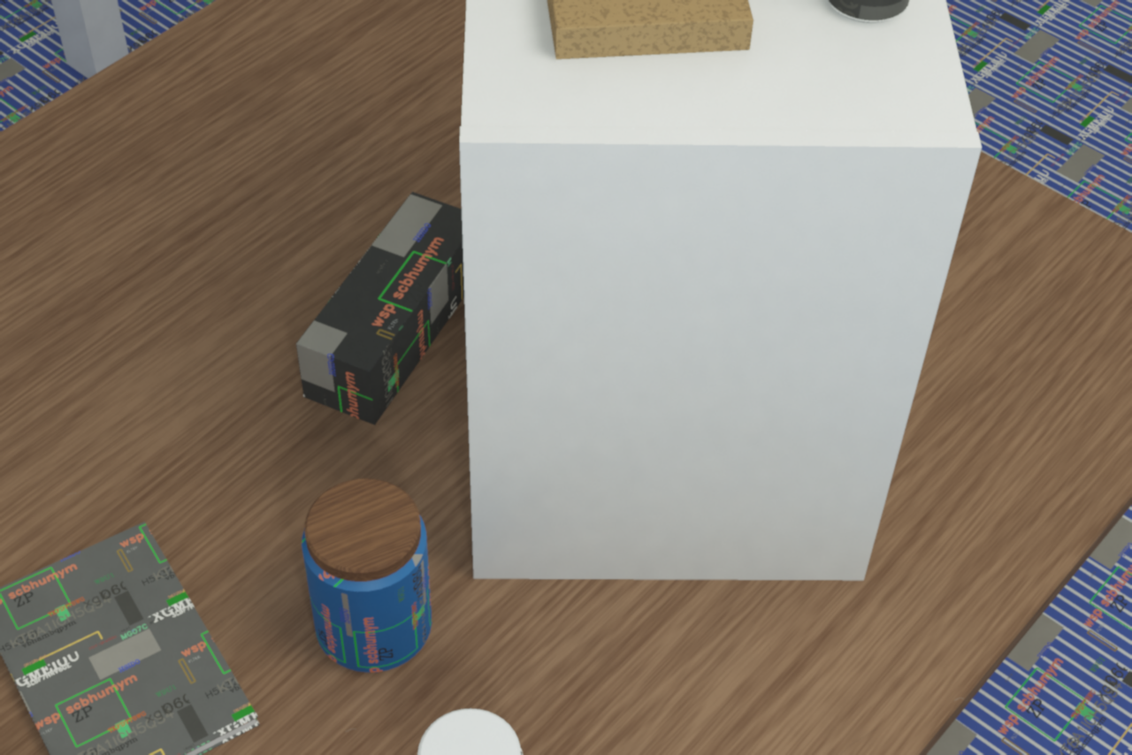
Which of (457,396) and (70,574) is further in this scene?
(457,396)

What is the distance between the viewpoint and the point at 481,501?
1.293 metres

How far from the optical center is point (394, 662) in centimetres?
130.5

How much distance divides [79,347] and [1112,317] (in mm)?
903

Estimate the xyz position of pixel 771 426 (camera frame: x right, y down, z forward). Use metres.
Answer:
(0.143, 0.034, 1.229)

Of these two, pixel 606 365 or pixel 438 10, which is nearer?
pixel 606 365

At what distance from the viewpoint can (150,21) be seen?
113.09 inches

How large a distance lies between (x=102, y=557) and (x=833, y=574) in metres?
0.566

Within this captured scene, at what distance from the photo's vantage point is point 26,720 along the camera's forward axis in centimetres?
128.2

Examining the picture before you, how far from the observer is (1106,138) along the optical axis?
274.2cm

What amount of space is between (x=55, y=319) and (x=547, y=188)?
25.60 inches

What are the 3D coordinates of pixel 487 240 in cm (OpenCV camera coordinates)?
(-4.8, -8.5, 108.5)

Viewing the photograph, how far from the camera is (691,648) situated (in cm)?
133.4

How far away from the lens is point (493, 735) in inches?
44.07

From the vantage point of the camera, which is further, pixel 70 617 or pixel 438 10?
pixel 438 10

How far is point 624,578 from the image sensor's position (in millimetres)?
1372

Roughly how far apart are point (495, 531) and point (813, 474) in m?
0.241

